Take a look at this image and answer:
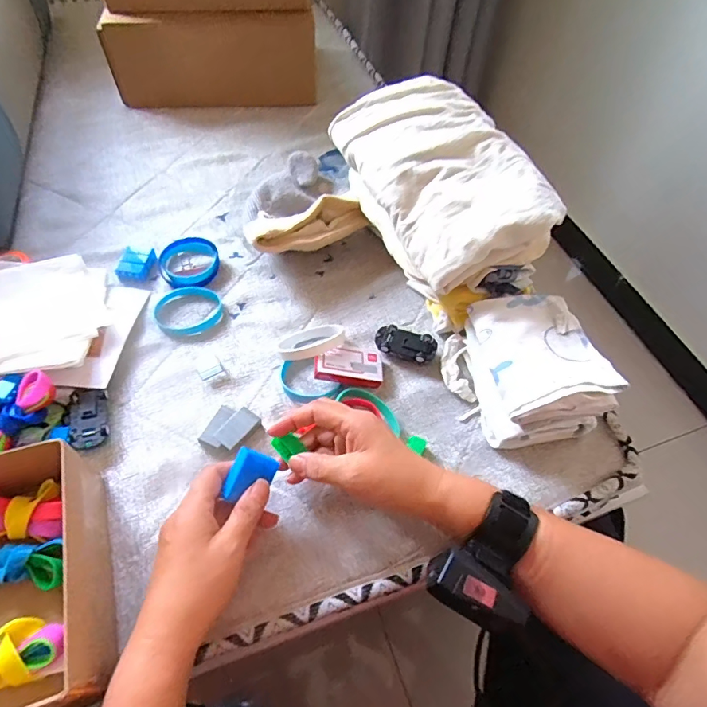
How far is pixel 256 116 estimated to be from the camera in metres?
0.747

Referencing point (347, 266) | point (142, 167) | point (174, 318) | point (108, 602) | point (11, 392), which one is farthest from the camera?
point (142, 167)

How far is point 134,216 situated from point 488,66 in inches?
43.64

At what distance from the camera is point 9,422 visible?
0.404 metres

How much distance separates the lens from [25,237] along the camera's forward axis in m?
0.560

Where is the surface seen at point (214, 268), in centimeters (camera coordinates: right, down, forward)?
(-16.6, -10.1, 54.7)

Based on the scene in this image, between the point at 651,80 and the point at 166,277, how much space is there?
0.722m

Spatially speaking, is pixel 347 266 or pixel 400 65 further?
pixel 400 65

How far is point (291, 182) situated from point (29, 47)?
504 millimetres

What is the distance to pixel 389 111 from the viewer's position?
489 millimetres

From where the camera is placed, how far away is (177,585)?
0.300 m

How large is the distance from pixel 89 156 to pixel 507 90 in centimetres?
103.4

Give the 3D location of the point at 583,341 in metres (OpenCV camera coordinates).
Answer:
(0.210, -0.011, 0.417)

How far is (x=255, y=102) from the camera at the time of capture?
75.6cm

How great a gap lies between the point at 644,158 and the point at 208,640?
2.785 feet

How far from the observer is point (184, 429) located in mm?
438

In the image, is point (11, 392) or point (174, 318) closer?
point (11, 392)

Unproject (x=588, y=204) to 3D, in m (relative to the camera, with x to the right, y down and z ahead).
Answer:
(0.522, -0.331, 1.016)

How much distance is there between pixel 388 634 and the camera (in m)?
0.731

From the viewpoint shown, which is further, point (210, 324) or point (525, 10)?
point (525, 10)

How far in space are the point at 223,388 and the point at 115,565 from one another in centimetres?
17.6

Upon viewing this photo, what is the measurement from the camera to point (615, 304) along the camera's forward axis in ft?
3.729

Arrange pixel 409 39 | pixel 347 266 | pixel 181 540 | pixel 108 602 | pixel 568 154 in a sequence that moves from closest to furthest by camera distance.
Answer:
pixel 181 540 < pixel 108 602 < pixel 347 266 < pixel 568 154 < pixel 409 39
